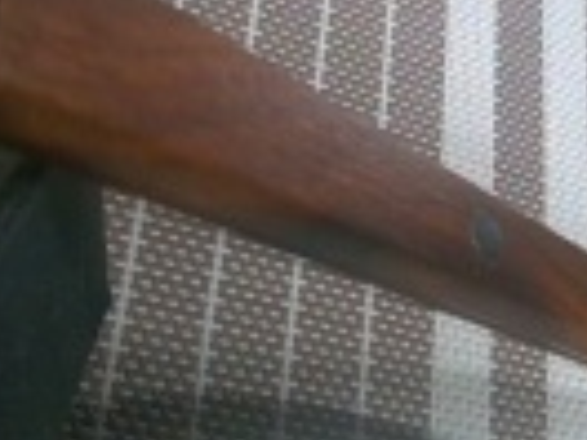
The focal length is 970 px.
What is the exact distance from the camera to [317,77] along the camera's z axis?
0.16 metres

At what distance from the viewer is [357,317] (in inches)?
5.84

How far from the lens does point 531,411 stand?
158 millimetres

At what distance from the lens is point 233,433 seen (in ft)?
0.44

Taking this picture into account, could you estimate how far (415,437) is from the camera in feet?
0.48

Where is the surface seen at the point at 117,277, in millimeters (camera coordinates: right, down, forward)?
(-24, 8, 133)

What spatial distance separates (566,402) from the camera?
0.16 metres

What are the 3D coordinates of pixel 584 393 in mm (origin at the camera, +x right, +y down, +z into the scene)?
(49, 29, 164)

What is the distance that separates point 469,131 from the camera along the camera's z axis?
0.17 meters

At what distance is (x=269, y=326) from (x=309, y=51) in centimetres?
4.7

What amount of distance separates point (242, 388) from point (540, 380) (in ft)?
0.18

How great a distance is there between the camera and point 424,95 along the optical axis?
0.17 metres

